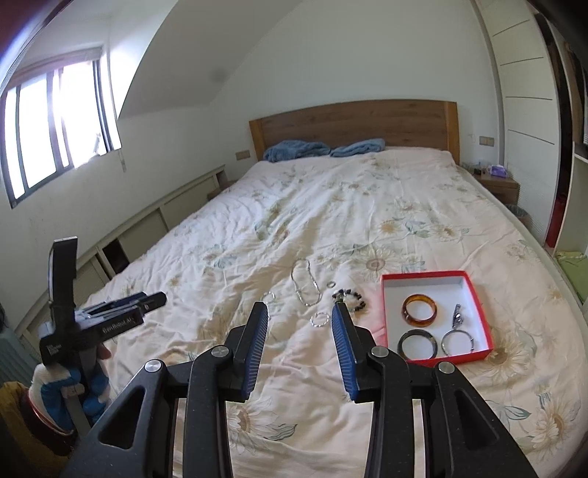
the red box depth from viewpoint = 357 millimeters
wooden headboard position in the image = x=353, y=125
